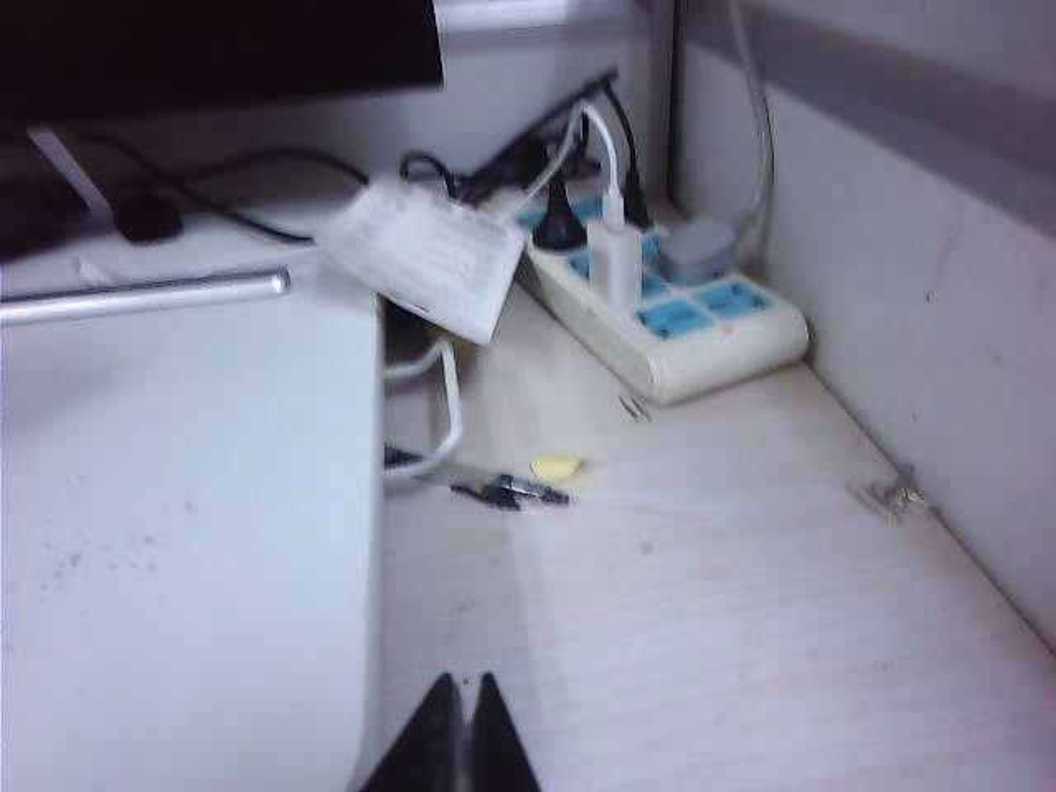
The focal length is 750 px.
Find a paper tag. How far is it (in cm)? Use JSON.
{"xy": [421, 256], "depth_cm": 42.2}
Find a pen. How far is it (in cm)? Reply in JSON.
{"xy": [512, 489], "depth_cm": 34.5}
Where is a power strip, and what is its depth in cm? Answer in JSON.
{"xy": [660, 306], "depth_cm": 41.5}
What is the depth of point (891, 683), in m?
0.25
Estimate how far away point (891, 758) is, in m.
0.23
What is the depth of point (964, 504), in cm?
30.1
